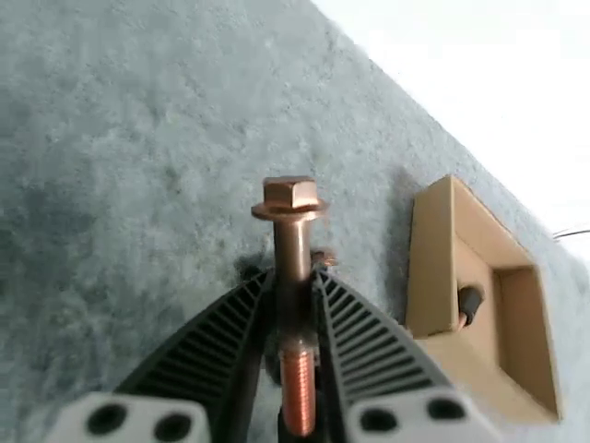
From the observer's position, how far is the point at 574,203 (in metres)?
0.603

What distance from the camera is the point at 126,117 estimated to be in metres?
0.209

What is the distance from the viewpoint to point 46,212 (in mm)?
166

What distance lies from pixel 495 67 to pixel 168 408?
1.576 ft

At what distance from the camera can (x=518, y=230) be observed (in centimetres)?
53.8

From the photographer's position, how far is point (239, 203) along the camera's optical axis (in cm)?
23.6

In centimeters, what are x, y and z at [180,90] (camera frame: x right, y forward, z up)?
(-6.6, 24.0, 7.6)

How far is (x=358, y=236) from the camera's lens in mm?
301

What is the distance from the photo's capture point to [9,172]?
0.163 m

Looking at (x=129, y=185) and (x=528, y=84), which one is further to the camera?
(x=528, y=84)

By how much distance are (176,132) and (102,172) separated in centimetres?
5.1

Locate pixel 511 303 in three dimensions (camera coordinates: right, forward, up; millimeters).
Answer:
(212, 408, -79)

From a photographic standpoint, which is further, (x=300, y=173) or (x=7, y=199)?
(x=300, y=173)

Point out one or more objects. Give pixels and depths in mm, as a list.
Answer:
- cardboard box (433,258): 310 mm
- dark sleeve (470,300): 341 mm
- grey desk (121,166): 196 mm
- copper bolt (291,200): 101 mm

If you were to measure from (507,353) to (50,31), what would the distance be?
417 millimetres

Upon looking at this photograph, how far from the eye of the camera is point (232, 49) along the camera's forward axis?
0.947 feet

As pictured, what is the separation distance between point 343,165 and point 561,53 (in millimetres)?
283

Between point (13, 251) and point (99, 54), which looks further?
point (99, 54)
